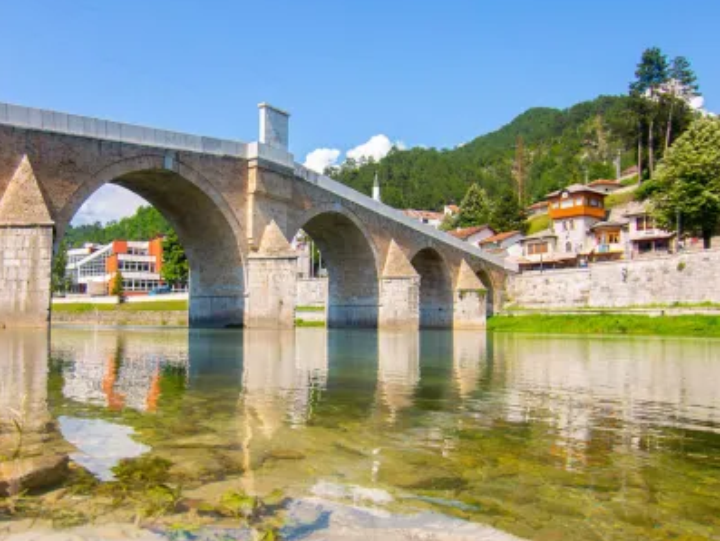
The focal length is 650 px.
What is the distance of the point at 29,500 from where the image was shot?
276 cm

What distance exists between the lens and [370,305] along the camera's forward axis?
33.4 meters

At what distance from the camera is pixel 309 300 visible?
47.9m

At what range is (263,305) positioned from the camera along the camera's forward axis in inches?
938

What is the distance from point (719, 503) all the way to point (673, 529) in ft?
2.04

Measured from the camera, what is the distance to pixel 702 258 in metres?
33.9

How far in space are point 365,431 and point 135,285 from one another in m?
70.4

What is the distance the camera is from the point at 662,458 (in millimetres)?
4514

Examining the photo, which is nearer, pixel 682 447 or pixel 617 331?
pixel 682 447

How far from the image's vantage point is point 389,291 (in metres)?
33.0

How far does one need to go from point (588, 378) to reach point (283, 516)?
787 cm

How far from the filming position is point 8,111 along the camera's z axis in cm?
1617

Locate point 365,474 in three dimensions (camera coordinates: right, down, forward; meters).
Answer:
(0.02, 1.16, 3.70)

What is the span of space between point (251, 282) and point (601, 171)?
206 feet

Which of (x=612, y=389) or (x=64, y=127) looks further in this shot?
(x=64, y=127)

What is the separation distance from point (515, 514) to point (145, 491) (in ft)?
5.79

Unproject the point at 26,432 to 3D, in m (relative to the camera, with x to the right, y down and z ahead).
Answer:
(-2.28, 1.11, 4.15)

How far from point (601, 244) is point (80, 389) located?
50394mm

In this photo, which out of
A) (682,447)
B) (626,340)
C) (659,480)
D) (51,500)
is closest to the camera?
(51,500)

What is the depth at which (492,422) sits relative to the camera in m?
5.70

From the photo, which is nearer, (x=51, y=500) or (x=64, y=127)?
(x=51, y=500)

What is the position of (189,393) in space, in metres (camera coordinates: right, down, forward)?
(-1.85, 1.33, 6.82)

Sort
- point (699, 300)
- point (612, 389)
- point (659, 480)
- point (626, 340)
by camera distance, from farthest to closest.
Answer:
point (699, 300), point (626, 340), point (612, 389), point (659, 480)
